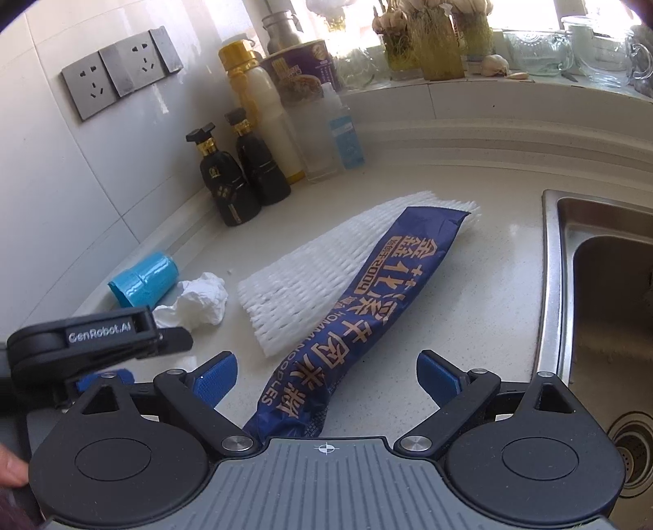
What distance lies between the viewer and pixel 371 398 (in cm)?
17.0

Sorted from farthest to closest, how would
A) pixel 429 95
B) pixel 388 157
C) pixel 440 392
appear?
pixel 388 157 → pixel 429 95 → pixel 440 392

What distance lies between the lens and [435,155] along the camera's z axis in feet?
1.20

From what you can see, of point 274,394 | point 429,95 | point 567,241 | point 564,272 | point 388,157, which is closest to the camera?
point 274,394

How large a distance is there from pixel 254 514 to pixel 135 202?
1.316 feet

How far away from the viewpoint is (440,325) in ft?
0.63

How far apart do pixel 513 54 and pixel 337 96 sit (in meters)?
0.25

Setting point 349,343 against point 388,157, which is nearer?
point 349,343

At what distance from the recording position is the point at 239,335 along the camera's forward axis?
0.24 metres

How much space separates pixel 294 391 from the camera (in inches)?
5.86

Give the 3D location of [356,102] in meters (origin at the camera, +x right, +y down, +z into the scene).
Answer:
(0.038, -0.253, 0.373)

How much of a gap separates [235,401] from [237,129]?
1.107ft

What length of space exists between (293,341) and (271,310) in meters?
0.03

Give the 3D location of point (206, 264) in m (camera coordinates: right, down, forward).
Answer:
(-0.152, -0.023, 0.359)

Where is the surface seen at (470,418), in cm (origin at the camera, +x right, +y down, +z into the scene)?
(3.6, 3.4, 6.6)

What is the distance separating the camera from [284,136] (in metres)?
0.40

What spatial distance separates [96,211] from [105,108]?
133mm

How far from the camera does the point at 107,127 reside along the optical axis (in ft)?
0.88

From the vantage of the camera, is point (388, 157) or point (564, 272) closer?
point (564, 272)

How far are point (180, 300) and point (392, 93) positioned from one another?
13.97 inches

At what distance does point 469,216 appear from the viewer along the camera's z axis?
23.2 cm

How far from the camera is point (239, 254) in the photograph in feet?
1.14

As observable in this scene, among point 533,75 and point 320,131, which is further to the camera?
point 320,131
